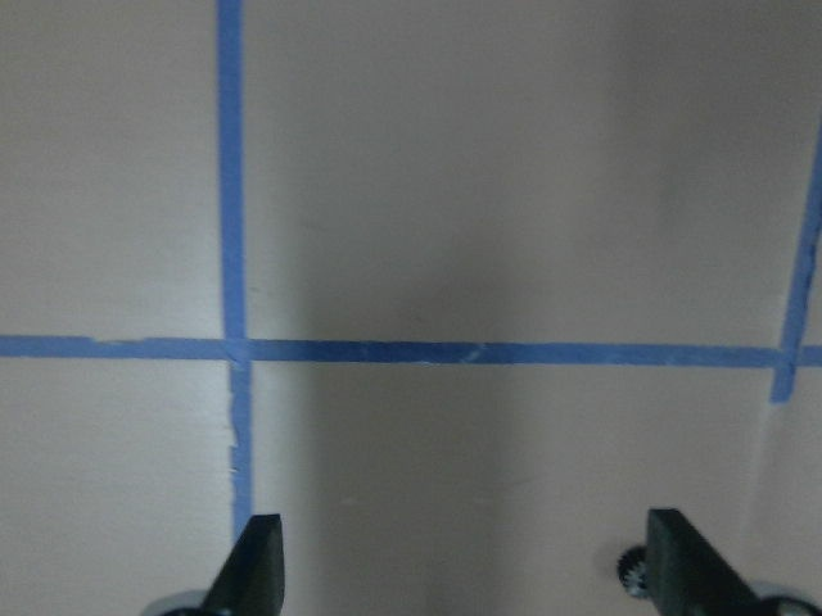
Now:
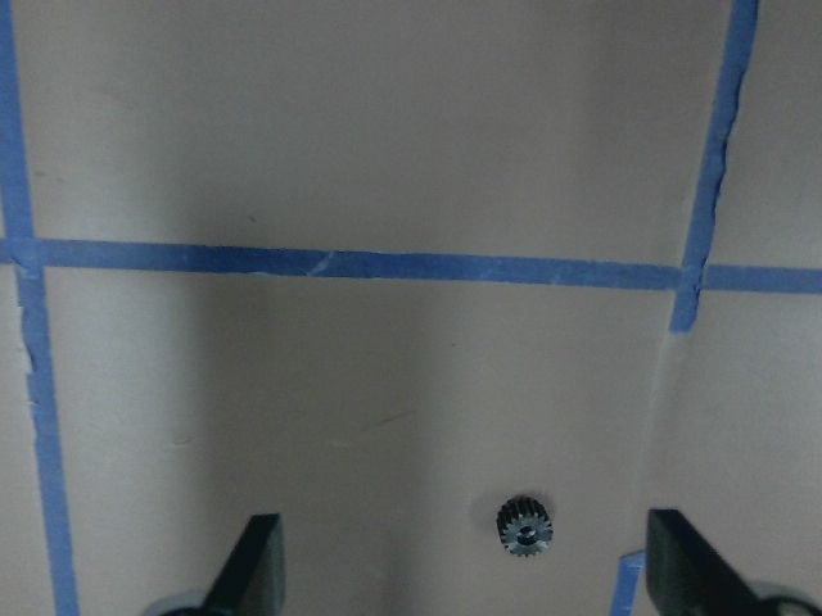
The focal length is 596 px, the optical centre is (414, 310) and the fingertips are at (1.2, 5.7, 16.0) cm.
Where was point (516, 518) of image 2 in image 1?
[637, 566]
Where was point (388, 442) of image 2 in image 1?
[524, 499]
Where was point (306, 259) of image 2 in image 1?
[461, 350]
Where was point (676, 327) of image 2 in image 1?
[775, 399]
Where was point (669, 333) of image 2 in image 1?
[769, 403]
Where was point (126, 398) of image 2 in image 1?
[306, 465]
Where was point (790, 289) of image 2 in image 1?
out of view
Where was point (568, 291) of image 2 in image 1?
[680, 371]
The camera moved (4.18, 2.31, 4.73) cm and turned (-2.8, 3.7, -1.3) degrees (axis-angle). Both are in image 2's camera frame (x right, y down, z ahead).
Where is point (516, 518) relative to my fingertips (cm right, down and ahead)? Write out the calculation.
In image 1: (637, 566)
Lens distortion: small
Without the rotation = (637, 566) rotated by (2.8, -3.7, 1.3) degrees = (585, 532)
Disparity in x = 585 - 516 = 69 px
Pixels from centre = 585 - 414 = 171 px
Depth = (focal length × move right - pixels from centre × move ahead) / disparity = (596 × 4.18 - 171 × 4.73) / 69 = (2491.28 - 808.83) / 69 = 1682.45 / 69 = 24.4 cm
Right of the camera = (x - centre x) × depth / focal length = (516 - 414) × 24.4 / 596 = 4.2 cm
Down from the camera = (y - centre y) × depth / focal length = (518 - 310) × 24.4 / 596 = 8.5 cm
Offset = (right, down, depth) - fingertips = (4.2, 8.5, 24.4) - (1.2, 5.7, 16.0) = (3.0, 2.8, 8.4) cm
Between the fingers? no
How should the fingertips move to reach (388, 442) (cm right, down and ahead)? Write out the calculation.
In image 1: (524, 499)
Lens distortion: small
Without the rotation = (524, 499) rotated by (2.8, -3.7, 1.3) degrees = (479, 468)
Disparity in x = 479 - 388 = 91 px
Pixels from centre = 479 - 414 = 65 px
Depth = (focal length × move right - pixels from centre × move ahead) / disparity = (596 × 4.18 - 65 × 4.73) / 91 = (2491.28 - 307.45) / 91 = 2183.83 / 91 = 24.0 cm
Right of the camera = (x - centre x) × depth / focal length = (388 - 414) × 24.0 / 596 = -1.0 cm
Down from the camera = (y - centre y) × depth / focal length = (442 - 310) × 24.0 / 596 = 5.3 cm
Offset = (right, down, depth) - fingertips = (-1.0, 5.3, 24.0) - (1.2, 5.7, 16.0) = (-2.2, -0.4, 8.0) cm
Between the fingers? no
